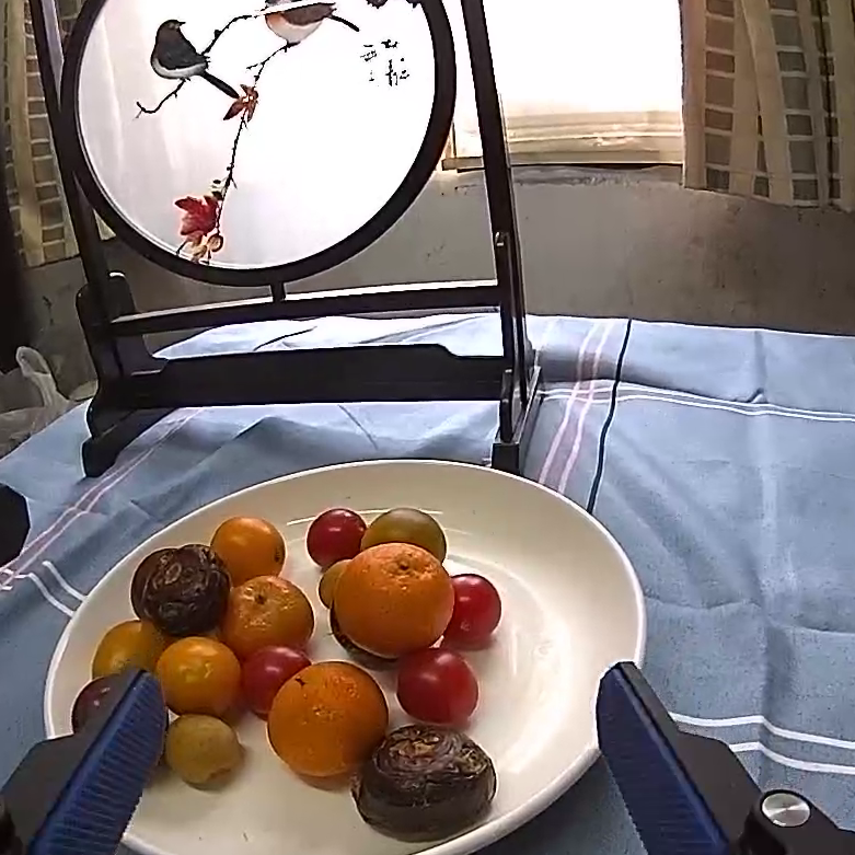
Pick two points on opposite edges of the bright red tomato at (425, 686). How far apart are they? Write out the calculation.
Real span ~ 3.0 cm
Edges: (396, 686), (477, 686)
Apparent span = 477 - 396 = 81 px
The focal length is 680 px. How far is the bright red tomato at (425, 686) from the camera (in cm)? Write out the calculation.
Distance from the camera = focal length * real span / apparent span = 680 * 3.0 / 81 = 25.2 cm
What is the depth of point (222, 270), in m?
0.470
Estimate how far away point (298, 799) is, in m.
0.227
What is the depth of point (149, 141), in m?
0.429
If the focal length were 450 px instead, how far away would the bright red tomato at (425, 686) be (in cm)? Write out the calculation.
Distance from the camera = focal length * real span / apparent span = 450 * 3.0 / 81 = 16.7 cm
